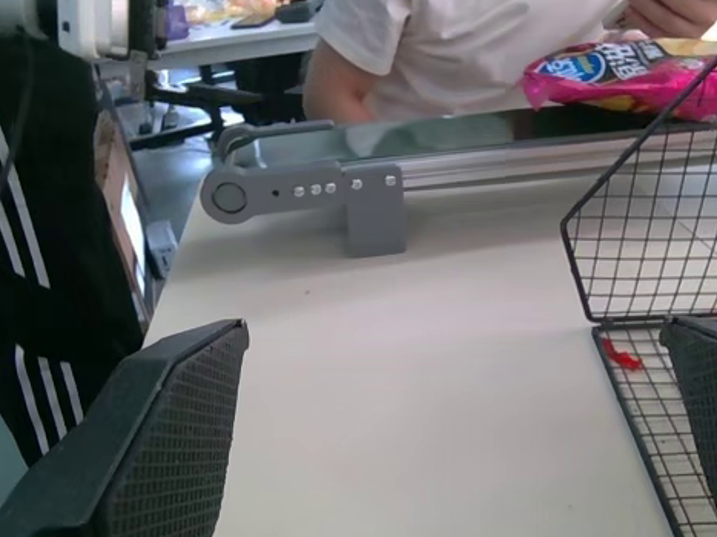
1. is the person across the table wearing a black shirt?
No, the person's shirt is white.
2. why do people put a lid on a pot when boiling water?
The lid traps heat and steam, so the water boils sooner and uses less energy.
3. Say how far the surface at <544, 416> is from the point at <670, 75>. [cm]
30.2 cm.
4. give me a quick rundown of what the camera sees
A pale work surface fills most of the view, with dark textured gripper fingers at the lower edges and a black wire mesh basket on the right. A grey hinged bracket is fixed near the far edge, and a person in a white top sits behind it near a shiny snack packet. On the left there's dark fabric with white stripes, and another table is in the background.
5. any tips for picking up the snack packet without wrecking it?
Grip it lightly by a crimped end or edge so you don't crush what's inside or pop the seal.
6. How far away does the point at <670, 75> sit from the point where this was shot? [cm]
44.9 cm.
